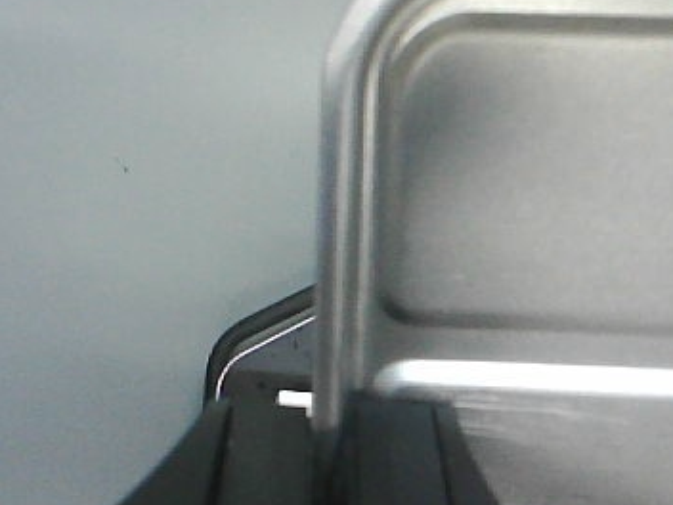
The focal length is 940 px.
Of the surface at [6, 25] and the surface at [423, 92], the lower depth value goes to the surface at [423, 92].
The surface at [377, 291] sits 12.8 centimetres from the camera.
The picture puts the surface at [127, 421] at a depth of 100.9 centimetres.
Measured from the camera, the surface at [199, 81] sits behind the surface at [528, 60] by 84.0 centimetres.
